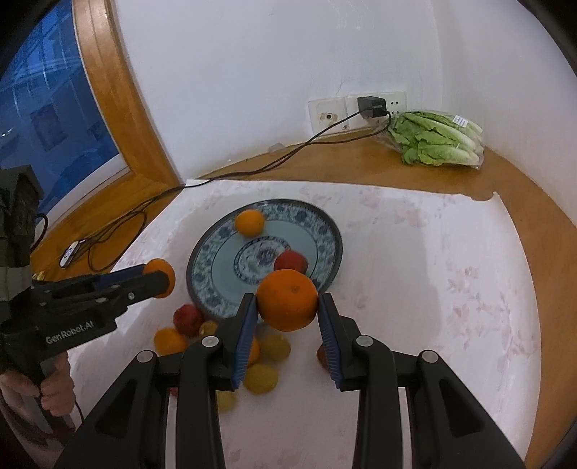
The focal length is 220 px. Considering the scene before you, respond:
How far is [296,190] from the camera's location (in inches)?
13.38

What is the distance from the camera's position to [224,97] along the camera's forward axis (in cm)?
37.0

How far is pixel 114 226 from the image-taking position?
429mm

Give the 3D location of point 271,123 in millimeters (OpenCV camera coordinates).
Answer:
(-37, -259, 436)

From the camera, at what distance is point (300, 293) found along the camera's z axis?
113mm

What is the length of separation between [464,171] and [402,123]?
0.487 feet

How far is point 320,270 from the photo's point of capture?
214mm

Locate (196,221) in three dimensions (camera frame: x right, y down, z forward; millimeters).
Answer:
(-147, -35, 335)

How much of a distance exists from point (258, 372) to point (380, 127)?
1.447 feet

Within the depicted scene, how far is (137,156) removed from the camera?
1.249 ft

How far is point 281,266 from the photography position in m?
0.20

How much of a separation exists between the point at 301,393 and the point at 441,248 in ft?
0.66

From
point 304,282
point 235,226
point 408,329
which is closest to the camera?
point 304,282

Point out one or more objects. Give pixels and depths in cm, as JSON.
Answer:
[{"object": "black charger", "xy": [371, 106], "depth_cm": 36.9}, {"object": "bagged lettuce", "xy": [436, 142], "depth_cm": 30.0}]

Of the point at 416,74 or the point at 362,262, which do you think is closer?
the point at 362,262

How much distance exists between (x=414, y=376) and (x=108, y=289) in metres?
0.17

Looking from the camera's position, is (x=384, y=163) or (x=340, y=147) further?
(x=340, y=147)

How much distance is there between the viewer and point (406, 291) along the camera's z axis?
7.20 inches
